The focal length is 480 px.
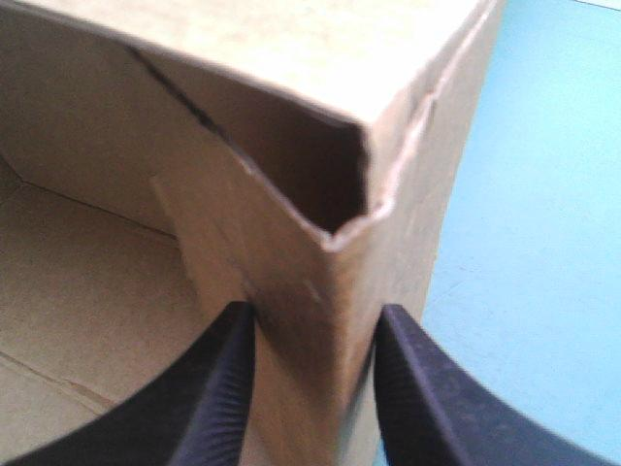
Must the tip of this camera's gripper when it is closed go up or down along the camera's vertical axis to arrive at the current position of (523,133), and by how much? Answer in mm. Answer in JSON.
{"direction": "up", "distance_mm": 86}

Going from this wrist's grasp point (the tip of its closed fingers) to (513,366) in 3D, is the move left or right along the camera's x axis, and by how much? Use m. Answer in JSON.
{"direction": "right", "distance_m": 0.101}

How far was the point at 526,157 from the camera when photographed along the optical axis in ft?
1.06

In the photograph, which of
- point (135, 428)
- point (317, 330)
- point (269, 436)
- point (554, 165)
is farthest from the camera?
point (554, 165)

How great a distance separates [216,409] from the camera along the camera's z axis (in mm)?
80

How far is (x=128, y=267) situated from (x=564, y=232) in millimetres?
255

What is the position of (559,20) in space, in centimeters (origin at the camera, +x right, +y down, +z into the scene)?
(21.4, -16.2, 41.4)

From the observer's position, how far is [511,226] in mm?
292

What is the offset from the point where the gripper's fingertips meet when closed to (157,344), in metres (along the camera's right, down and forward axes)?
(-0.078, 0.036, 0.122)

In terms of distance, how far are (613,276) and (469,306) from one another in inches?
3.28

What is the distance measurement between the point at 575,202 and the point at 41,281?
1.047 feet

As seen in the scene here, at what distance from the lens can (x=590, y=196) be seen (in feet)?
0.99

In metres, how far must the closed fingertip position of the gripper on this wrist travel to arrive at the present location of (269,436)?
0.11

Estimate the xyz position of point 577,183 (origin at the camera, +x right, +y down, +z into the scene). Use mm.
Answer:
(171, -17, 308)

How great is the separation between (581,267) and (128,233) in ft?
0.86

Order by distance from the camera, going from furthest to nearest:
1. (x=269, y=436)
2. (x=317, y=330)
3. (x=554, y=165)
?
(x=554, y=165), (x=269, y=436), (x=317, y=330)

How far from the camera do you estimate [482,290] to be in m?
0.27

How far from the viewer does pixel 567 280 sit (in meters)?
0.27

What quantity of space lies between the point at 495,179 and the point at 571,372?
0.413ft

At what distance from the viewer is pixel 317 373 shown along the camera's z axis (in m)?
0.11

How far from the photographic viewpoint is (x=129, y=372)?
0.24 m

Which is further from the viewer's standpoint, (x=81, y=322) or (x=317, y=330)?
(x=81, y=322)

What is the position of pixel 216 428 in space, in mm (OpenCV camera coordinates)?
(-15, 36, 80)

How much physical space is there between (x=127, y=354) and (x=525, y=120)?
0.30 meters

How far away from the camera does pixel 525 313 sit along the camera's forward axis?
0.26m

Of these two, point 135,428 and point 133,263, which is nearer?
point 135,428
